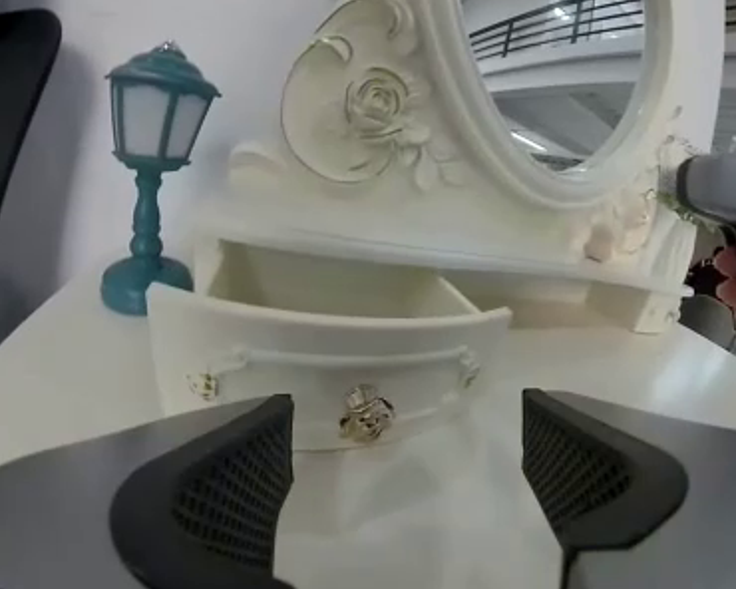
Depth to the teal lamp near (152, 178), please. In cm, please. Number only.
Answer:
18.2
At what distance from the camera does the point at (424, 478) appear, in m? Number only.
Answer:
0.143
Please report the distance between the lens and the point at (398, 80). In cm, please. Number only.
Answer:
22.8
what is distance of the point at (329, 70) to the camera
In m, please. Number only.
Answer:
0.218
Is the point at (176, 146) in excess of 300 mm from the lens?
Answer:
no
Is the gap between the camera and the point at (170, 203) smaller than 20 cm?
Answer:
no
